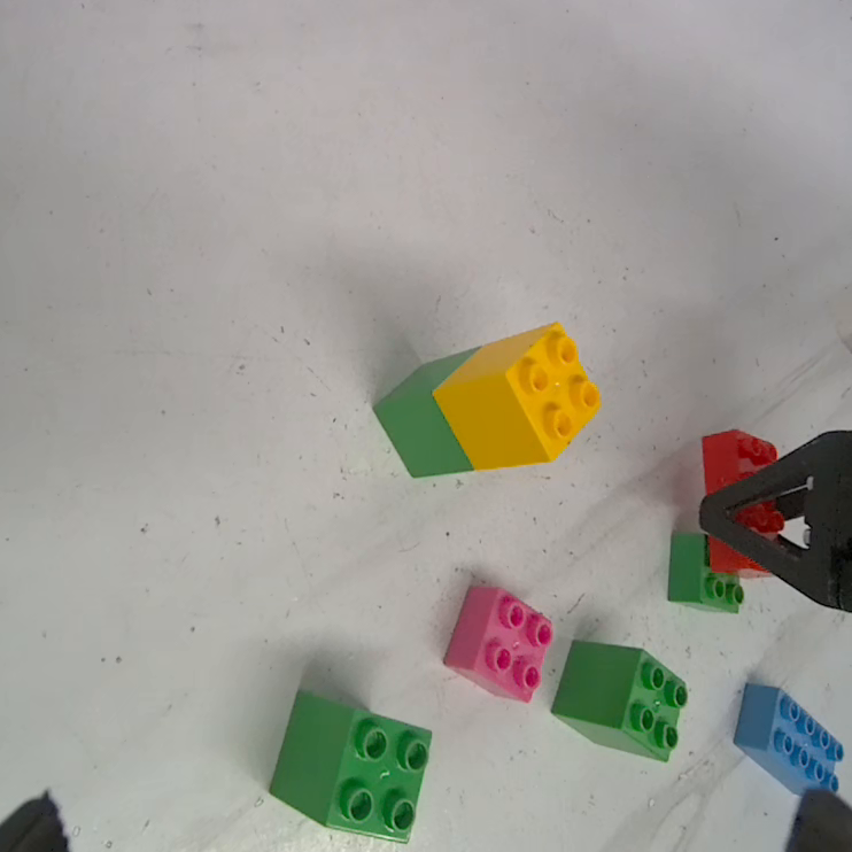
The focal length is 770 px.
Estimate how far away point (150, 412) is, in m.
0.249
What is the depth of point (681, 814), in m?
0.370
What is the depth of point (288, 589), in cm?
26.8
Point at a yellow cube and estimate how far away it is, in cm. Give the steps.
Pixel: (514, 401)
Endpoints: (453, 433), (585, 371)
Span in the image = √((585 − 453)² + (433 − 371)²) = 146 px
Real span ≈ 4.7 cm
Distance = focal length × real span ÷ span in the image = 770 × 4.7 ÷ 146 = 24.8 cm
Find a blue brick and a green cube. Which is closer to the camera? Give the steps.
Blue brick: at (783, 736), depth ≈ 39.1 cm
Green cube: at (354, 760), depth ≈ 23.0 cm
Compare the depths: 23.0 < 39.1
Closer to the camera: green cube
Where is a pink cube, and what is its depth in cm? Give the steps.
Pixel: (500, 645)
Endpoints: (456, 626), (543, 657)
Span in the image = √((543 − 456)² + (657 − 626)²) = 92 px
Real span ≈ 3.6 cm
Distance = focal length × real span ÷ span in the image = 770 × 3.6 ÷ 92 = 30.1 cm
